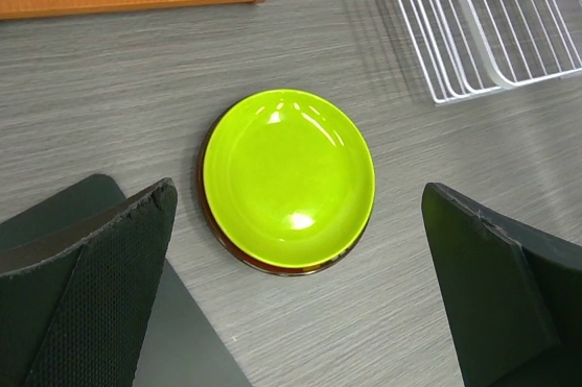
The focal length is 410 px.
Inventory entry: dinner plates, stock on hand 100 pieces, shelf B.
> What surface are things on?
A grey wood-grain surface
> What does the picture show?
A bright green plate stacked on a dark reddish-brown one sits between two dark gripper fingers, with part of a white wire rack at the top right.
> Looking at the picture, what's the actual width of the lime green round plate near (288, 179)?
Approximately 15.4 centimetres.
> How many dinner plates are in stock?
100 pieces
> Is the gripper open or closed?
The gripper is open.
